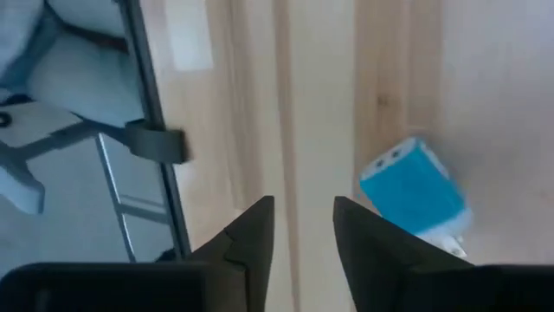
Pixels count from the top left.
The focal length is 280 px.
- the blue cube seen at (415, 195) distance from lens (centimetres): 12.0
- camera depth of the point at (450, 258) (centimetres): 6.1
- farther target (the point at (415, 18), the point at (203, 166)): point at (203, 166)
